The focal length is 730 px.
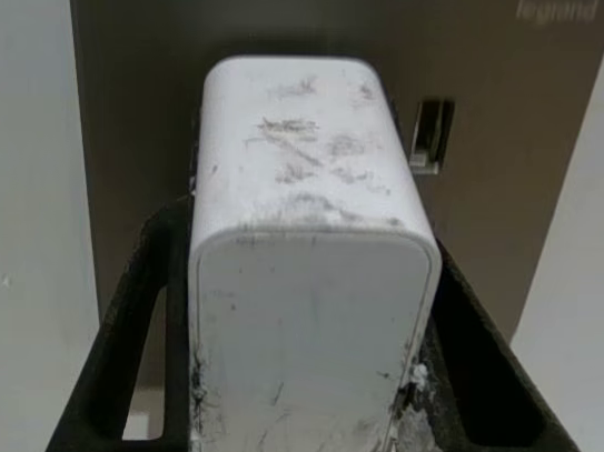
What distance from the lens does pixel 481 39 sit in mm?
125

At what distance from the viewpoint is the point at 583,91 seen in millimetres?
133

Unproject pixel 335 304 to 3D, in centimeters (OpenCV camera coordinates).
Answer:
(0.4, 1.0, 9.3)

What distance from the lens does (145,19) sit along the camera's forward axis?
11.6 centimetres

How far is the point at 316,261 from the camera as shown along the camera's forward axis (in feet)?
0.292

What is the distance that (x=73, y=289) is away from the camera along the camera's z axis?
0.486 ft

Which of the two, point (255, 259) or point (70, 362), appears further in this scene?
point (70, 362)

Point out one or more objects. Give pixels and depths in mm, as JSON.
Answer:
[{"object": "scuffed white adapter", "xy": [312, 290], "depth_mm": 91}, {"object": "dark grey wall socket", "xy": [510, 123], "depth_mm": 134}]

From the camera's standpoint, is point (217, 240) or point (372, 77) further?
point (372, 77)

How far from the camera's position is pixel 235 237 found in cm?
8.6

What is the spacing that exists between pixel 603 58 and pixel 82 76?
9.3 cm

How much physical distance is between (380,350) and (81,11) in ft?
0.230

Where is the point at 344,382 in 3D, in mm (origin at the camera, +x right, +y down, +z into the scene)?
(6, 22, 101)

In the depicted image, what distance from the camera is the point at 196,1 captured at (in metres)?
0.116

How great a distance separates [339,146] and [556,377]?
0.346ft

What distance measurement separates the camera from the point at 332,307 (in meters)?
0.093

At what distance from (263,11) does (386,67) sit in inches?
0.91
